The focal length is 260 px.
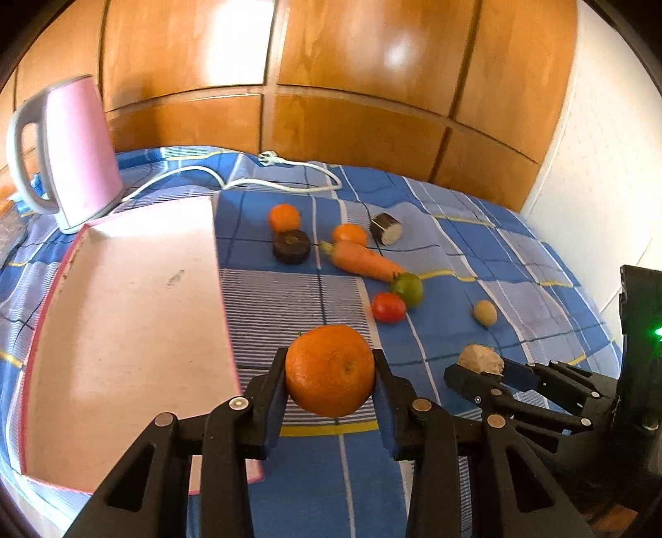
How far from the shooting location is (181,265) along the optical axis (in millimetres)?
221

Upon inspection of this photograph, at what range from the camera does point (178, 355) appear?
0.520ft

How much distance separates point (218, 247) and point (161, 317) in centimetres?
10.6

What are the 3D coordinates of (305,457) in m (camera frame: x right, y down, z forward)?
(-0.014, 0.102, 0.130)

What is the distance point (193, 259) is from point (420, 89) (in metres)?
0.511

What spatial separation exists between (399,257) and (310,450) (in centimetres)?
23.3

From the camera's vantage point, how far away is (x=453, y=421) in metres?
0.066

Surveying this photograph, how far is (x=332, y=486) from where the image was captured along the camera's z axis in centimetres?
11.8

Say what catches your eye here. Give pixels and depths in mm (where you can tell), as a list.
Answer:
- pink kettle [79,153]
- big orange [330,371]: 94 mm

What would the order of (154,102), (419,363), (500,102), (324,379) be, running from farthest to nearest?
1. (500,102)
2. (154,102)
3. (419,363)
4. (324,379)

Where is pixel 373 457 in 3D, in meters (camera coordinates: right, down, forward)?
(0.028, 0.107, 0.134)

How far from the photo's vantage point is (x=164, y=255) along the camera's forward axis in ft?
0.744

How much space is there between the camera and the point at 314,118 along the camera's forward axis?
40.6 cm

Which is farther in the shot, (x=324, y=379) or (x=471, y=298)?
(x=471, y=298)

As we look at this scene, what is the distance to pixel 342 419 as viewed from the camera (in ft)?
0.495

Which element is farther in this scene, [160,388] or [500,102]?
[500,102]

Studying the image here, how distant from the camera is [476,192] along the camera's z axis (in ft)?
1.830

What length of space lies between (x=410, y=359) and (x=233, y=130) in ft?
1.582
